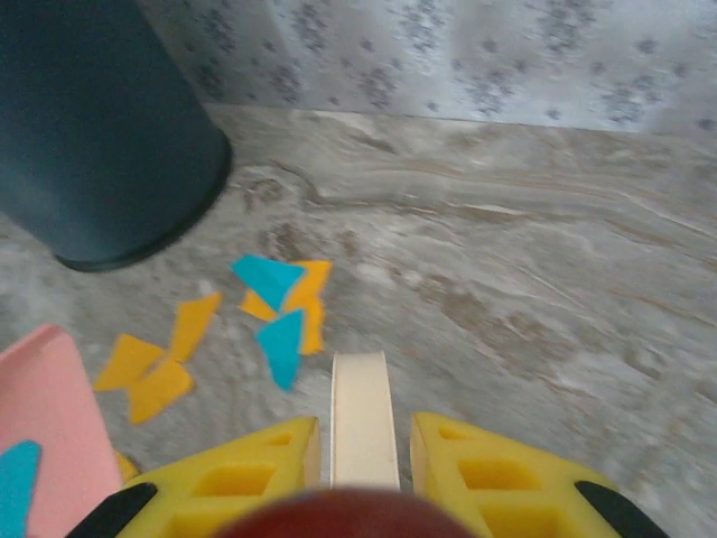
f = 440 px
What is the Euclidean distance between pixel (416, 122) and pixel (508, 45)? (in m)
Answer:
Approx. 0.120 m.
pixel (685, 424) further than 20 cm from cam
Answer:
Yep.
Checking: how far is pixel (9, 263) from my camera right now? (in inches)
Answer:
Approx. 19.4 in.
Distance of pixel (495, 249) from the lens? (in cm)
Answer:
Approx. 35.0 cm.
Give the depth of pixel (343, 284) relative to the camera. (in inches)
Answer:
Approx. 14.4 in.
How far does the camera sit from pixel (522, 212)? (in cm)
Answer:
Approx. 36.4 cm.
